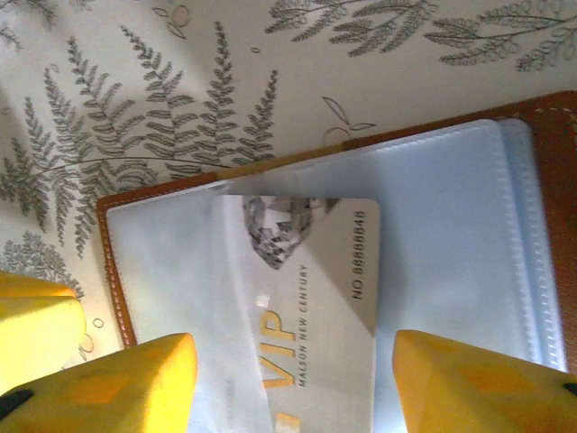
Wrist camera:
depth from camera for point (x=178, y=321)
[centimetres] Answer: About 12.8 centimeters
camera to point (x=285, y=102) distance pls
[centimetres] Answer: About 11.3 centimeters
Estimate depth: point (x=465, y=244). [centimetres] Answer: About 9.3 centimeters
